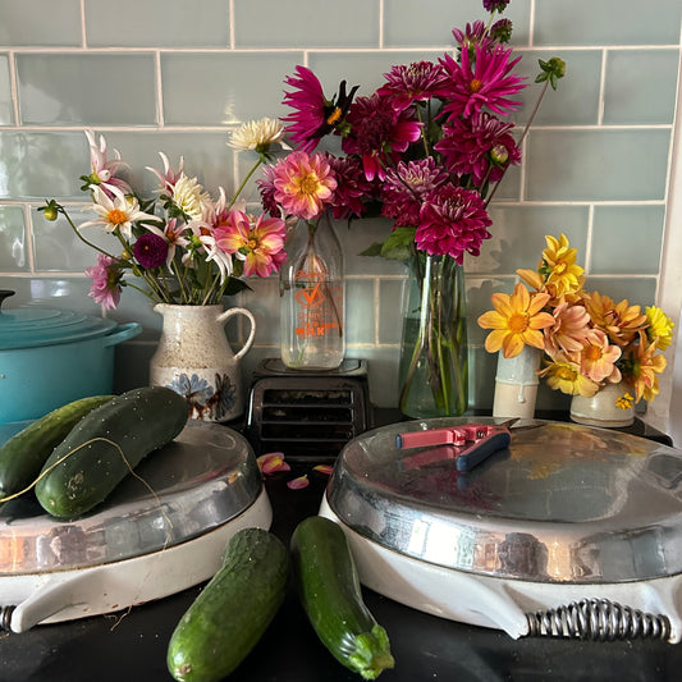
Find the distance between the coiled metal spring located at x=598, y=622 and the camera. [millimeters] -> I'd estimate 872 millimeters.
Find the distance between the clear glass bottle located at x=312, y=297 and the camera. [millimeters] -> I'd estimate 1341 millimeters.
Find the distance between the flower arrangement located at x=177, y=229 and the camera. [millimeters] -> I'd estimate 1332 millimeters.
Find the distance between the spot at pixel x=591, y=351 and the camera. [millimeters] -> I'd estimate 1276 millimeters.
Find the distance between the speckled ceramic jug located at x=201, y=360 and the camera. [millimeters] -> I'd estimate 1301 millimeters.
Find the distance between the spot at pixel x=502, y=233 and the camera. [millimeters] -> I'd estimate 1395 millimeters.
